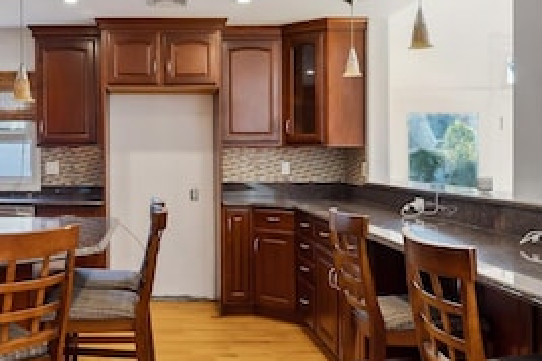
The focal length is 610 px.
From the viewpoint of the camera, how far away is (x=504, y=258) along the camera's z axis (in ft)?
7.84

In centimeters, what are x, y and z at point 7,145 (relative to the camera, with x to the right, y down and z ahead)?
(-232, -31, 506)

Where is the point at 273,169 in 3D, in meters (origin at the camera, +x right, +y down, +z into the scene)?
(0.00, -0.10, 5.25)

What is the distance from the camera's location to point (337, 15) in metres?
4.63

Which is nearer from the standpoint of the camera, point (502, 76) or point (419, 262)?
point (419, 262)

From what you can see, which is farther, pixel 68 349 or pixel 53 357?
pixel 68 349

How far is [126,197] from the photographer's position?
498 centimetres

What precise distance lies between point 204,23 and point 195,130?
3.05 ft

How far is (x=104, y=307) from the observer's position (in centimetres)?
253

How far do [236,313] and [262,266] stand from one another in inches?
16.8

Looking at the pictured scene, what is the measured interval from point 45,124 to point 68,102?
255mm

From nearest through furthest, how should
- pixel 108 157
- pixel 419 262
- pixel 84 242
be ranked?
pixel 419 262, pixel 84 242, pixel 108 157

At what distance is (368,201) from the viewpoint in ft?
15.6

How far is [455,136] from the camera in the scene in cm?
529

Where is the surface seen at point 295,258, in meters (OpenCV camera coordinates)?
(0.16, 0.57, 4.61)

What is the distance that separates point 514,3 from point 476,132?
246 centimetres

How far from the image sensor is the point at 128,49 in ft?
14.6

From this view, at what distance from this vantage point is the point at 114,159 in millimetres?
4945

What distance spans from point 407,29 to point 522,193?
2454mm

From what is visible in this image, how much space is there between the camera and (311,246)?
4272 millimetres

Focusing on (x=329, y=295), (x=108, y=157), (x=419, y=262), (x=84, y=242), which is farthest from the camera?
(x=108, y=157)

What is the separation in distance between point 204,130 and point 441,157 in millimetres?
2013

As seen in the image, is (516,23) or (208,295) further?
(208,295)
